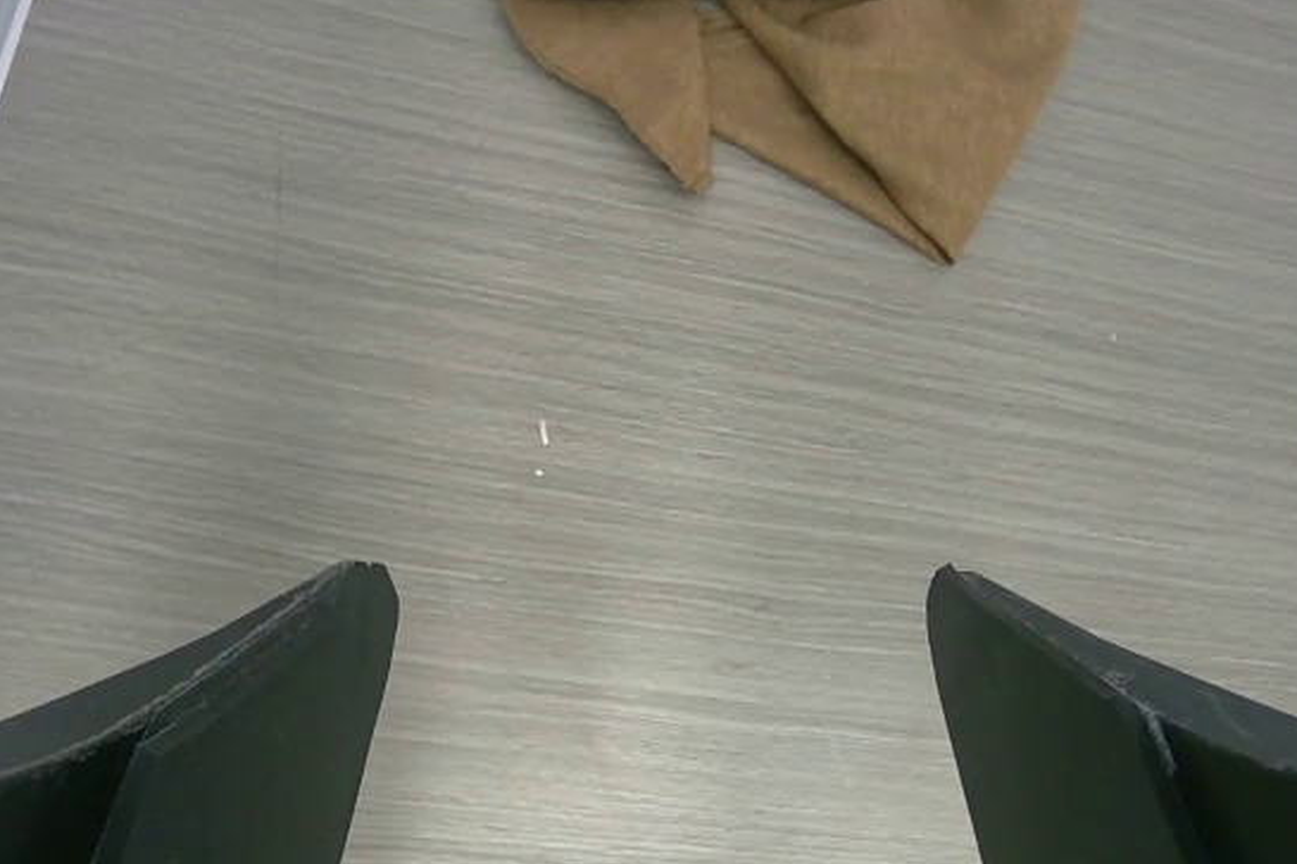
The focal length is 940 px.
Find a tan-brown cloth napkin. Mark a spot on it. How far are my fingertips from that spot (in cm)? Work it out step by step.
Where the fingertips would meet: at (659, 586), depth: about 14.9 cm
Tan-brown cloth napkin: at (886, 44), depth: about 43.8 cm
Forward = object depth - fingertip depth = 43.8 - 14.9 = 28.9 cm
Right of the fingertips: about 10.0 cm
Down from the fingertips: about -22.0 cm
Total distance = sqrt(forward^2 + right^2 + down^2) = sqrt(28.9^2 + 10.0^2 + (-22.0)^2) = 37.7 cm
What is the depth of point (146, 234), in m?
0.38
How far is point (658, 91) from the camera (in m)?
0.43
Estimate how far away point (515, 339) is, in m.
0.41
